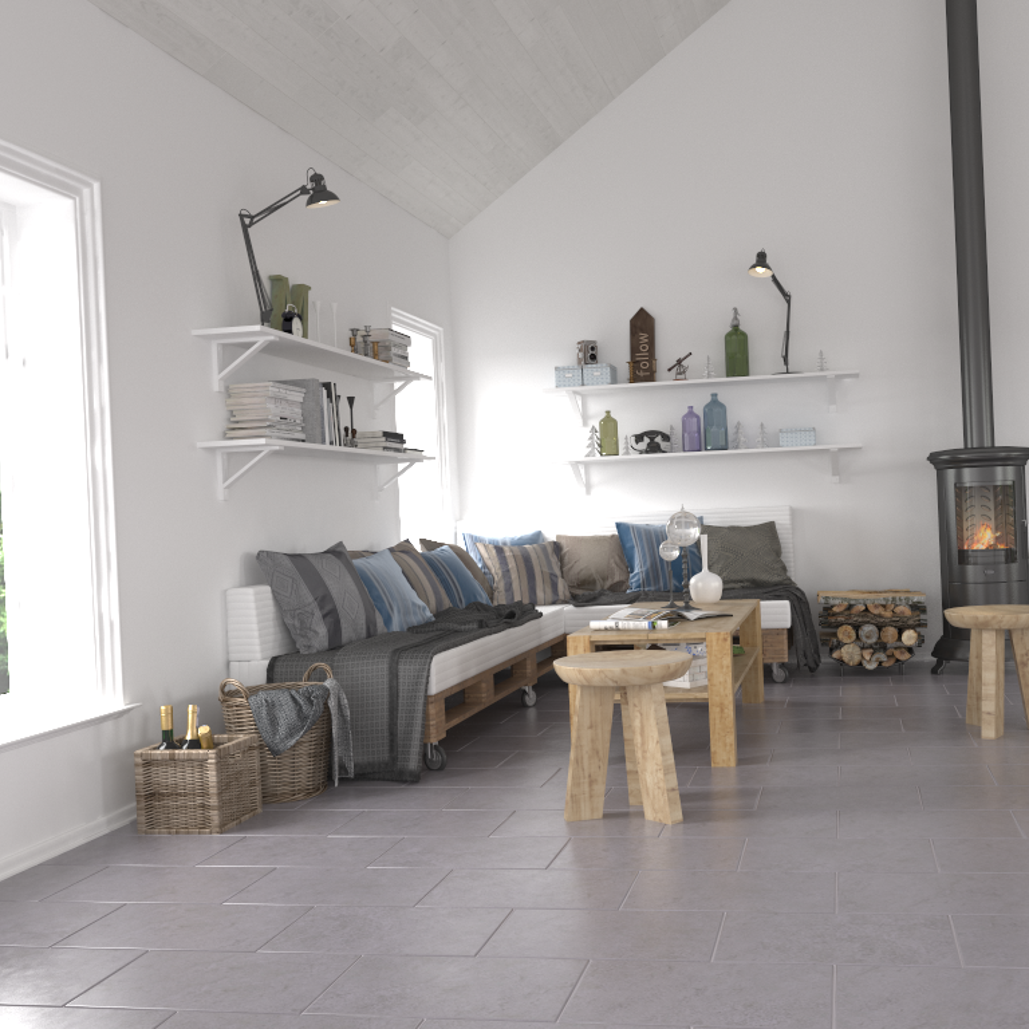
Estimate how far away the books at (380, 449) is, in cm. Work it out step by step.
Edge pixels: (357, 447), (405, 450)
True size ≈ 22.7 cm
Size in pixels = √((405 − 357)² + (450 − 447)²) = 48 px
Focal length ≈ 1190 px
Distance from the camera = focal length × true size ÷ size in pixels = 1190 × 22.7 ÷ 48 = 562.8 cm
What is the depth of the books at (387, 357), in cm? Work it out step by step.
Edge pixels: (361, 355), (408, 362)
True size ≈ 23.6 cm
Size in pixels = √((408 − 361)² + (362 − 355)²) = 48 px
Distance from the camera = focal length × true size ÷ size in pixels = 1190 × 23.6 ÷ 48 = 585.1 cm
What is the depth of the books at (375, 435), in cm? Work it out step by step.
Edge pixels: (352, 433), (403, 436)
True size ≈ 24.5 cm
Size in pixels = √((403 − 352)² + (436 − 433)²) = 51 px
Distance from the camera = focal length × true size ÷ size in pixels = 1190 × 24.5 ÷ 51 = 571.7 cm
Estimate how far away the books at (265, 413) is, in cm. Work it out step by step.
Edge pixels: (229, 412), (301, 414)
True size ≈ 28.2 cm
Size in pixels = √((301 − 229)² + (414 − 412)²) = 72 px
Distance from the camera = focal length × true size ÷ size in pixels = 1190 × 28.2 ÷ 72 = 466.1 cm
